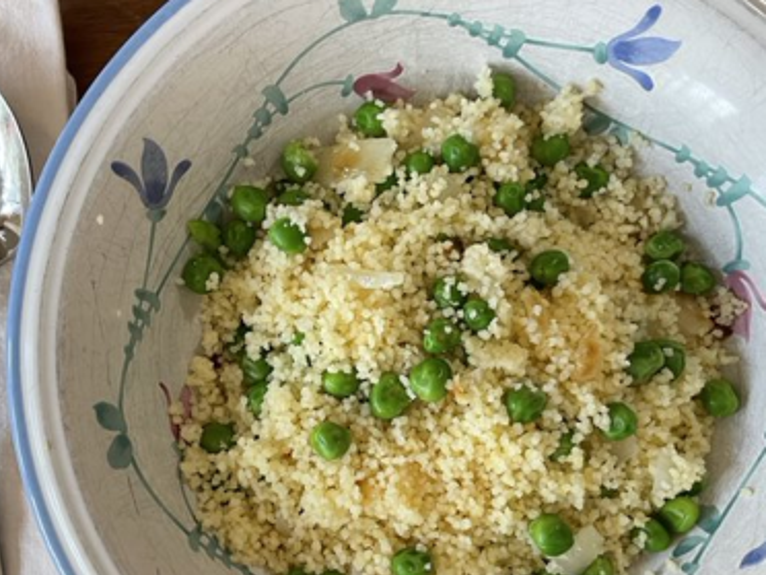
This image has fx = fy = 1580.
i need the depth for the food in bowl
41.6 cm.
